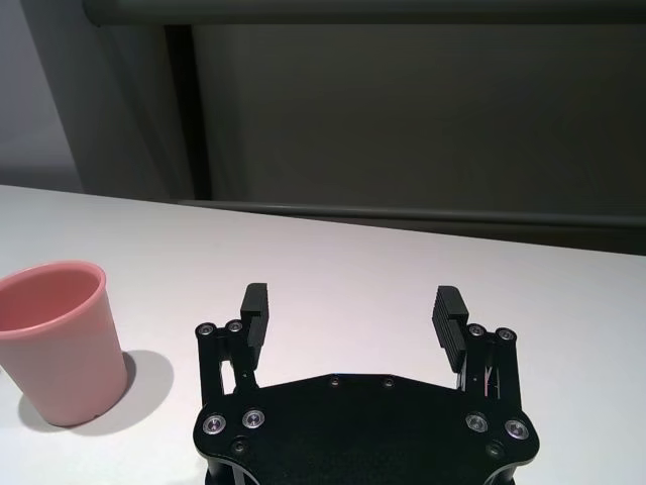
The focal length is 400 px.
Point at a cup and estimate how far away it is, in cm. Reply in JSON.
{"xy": [60, 345], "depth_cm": 21.1}
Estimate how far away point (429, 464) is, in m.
0.10
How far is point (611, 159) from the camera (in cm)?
86.8
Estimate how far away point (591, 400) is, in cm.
25.8
